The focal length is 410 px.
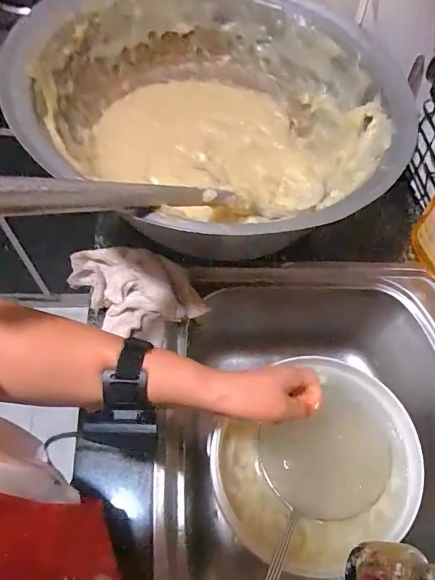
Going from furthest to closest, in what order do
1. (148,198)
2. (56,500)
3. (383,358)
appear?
(383,358) → (148,198) → (56,500)

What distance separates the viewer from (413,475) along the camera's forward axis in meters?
0.42

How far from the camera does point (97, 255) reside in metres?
0.56

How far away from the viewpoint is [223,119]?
621mm

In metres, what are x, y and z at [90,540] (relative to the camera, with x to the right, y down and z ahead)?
(-0.100, 0.205, 0.316)

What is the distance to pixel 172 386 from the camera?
360mm

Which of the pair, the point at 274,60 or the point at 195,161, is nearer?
the point at 195,161

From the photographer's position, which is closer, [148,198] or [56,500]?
[56,500]

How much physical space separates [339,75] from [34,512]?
60.5cm

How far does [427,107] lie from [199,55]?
1.110 ft

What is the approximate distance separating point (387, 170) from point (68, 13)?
40.5cm

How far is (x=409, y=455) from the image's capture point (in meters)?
0.43

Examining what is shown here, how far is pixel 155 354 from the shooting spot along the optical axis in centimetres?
36.4

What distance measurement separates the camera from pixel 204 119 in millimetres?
617

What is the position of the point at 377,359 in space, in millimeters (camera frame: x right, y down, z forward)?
(271, 119, 635)

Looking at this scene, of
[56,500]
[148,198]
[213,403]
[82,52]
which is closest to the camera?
[56,500]

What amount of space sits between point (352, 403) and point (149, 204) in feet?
1.11

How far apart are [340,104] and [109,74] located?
0.982 ft

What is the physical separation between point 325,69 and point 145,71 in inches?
9.55

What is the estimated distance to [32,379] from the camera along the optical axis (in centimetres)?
34.0

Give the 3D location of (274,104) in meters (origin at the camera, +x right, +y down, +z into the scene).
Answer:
(0.095, -0.263, 0.656)

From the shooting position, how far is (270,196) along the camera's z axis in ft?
1.89

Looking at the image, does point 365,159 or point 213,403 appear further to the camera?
point 365,159
